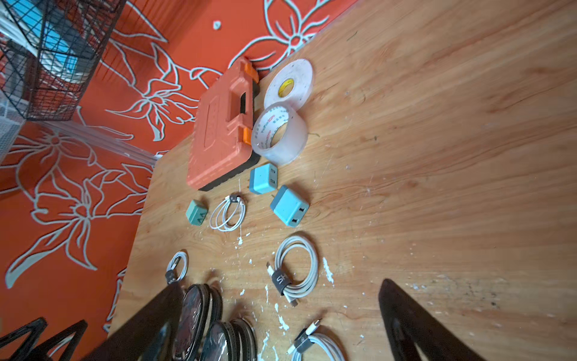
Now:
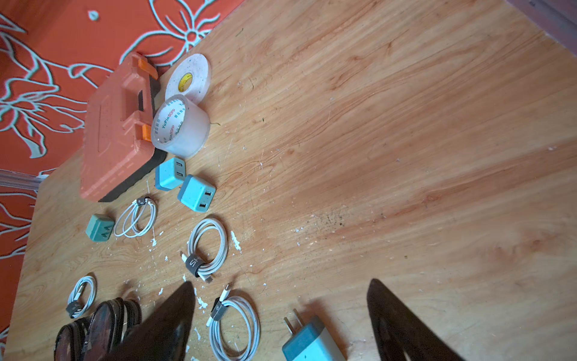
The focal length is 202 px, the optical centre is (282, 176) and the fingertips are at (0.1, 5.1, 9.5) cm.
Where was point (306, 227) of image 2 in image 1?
[431, 288]
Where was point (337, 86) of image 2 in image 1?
[500, 108]
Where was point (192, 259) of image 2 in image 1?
[279, 275]
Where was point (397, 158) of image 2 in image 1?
out of view
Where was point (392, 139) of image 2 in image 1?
out of view
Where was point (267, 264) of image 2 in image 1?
[367, 313]
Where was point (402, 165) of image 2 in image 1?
out of view
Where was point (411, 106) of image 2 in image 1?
out of view
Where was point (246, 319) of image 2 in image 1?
out of view
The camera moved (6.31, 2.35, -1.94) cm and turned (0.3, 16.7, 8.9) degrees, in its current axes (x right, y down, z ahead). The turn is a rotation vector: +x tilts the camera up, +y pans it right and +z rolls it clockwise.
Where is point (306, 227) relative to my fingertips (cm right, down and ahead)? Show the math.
Same point in image 1: (431, 288)
Lens distortion: small
With the camera's turn undone = (431, 288) rotated by (-0.3, -16.7, -8.9) degrees = (367, 255)
Disparity in x = 367 - 306 = 61 px
Pixels from centre = 367 - 282 = 85 px
Depth = (focal length * move right - pixels from centre * move ahead) / disparity = (202 * 6.31 - 85 * (-1.94)) / 61 = (1274.62 - (-164.9)) / 61 = 1439.52 / 61 = 23.6 cm
Right of the camera ≈ 2.9 cm
Down from the camera ≈ 5.6 cm
Offset = (right, down, depth) - fingertips = (2.9, 5.6, 23.6) - (0.1, 5.1, 9.5) = (2.8, 0.5, 14.1) cm
Is that point where the fingertips would close? no
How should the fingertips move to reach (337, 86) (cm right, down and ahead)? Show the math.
Same point in image 1: (500, 108)
Lens distortion: small
With the camera's turn undone = (500, 108) rotated by (-0.3, -16.7, -8.9) degrees = (391, 101)
Disparity in x = 391 - 337 = 54 px
Pixels from centre = 391 - 282 = 109 px
Depth = (focal length * move right - pixels from centre * move ahead) / disparity = (202 * 6.31 - 109 * (-1.94)) / 54 = (1274.62 - (-211.46)) / 54 = 1486.08 / 54 = 27.5 cm
Right of the camera ≈ 7.5 cm
Down from the camera ≈ -11.3 cm
Offset = (right, down, depth) - fingertips = (7.5, -11.3, 27.5) - (0.1, 5.1, 9.5) = (7.4, -16.4, 18.0) cm
Is that point where the fingertips would close? no
